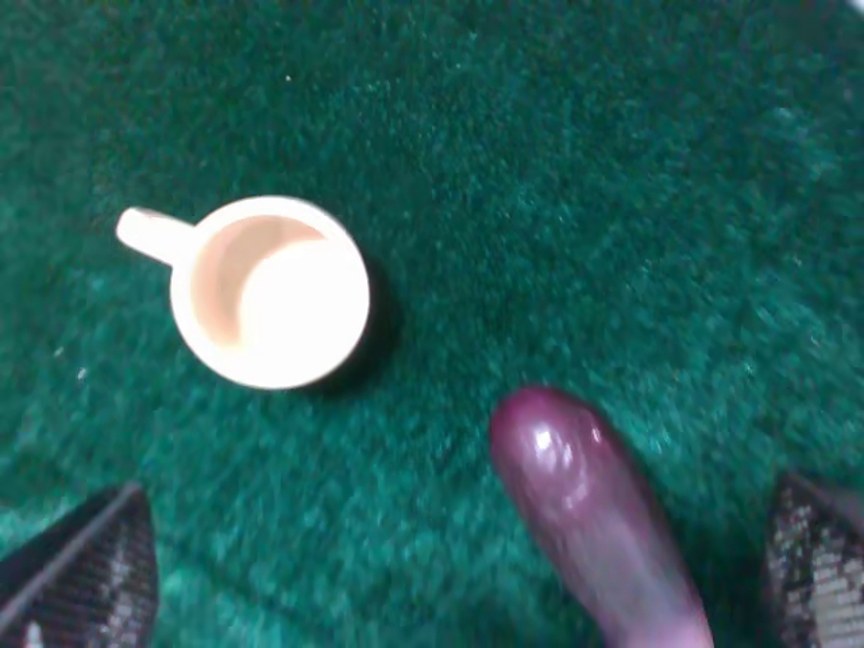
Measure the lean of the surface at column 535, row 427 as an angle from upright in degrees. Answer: 64
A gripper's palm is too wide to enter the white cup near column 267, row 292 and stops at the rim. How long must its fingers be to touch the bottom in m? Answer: 0.029
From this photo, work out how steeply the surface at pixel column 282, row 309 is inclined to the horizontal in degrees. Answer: 7
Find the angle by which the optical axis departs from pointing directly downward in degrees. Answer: 13
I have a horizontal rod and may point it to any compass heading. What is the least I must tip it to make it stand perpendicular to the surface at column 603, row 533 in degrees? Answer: 86
